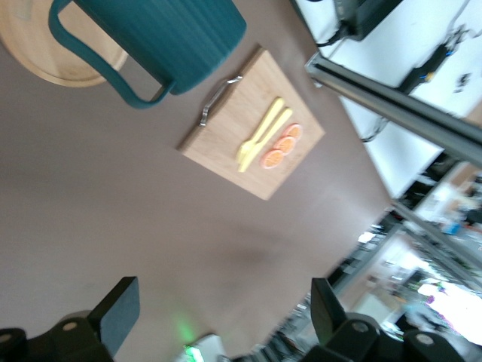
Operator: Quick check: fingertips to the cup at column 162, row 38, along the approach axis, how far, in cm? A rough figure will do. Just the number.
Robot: 2
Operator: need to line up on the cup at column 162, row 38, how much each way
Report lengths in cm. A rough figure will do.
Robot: 4 to the left, 15 up
